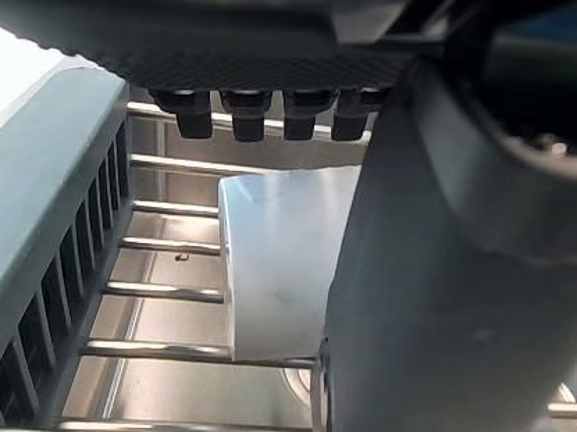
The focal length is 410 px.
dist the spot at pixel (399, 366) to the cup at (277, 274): 6 centimeters
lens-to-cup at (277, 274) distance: 12 centimeters
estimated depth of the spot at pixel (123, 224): 20 centimeters
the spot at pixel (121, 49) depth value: 5 centimeters
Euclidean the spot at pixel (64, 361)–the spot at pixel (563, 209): 15 centimeters
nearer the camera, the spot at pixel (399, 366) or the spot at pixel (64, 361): the spot at pixel (399, 366)
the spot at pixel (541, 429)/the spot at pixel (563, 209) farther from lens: the spot at pixel (541, 429)
